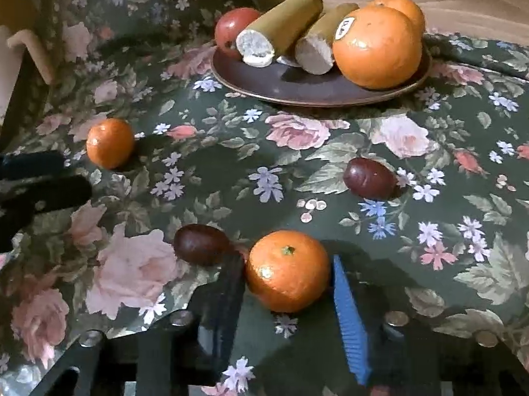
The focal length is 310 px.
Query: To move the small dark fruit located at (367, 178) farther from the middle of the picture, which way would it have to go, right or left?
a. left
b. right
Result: b.
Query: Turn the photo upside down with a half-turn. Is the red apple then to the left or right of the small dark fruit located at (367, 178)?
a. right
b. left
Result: a.
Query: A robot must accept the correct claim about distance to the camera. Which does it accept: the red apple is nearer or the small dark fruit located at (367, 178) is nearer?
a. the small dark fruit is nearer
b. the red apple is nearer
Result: a.
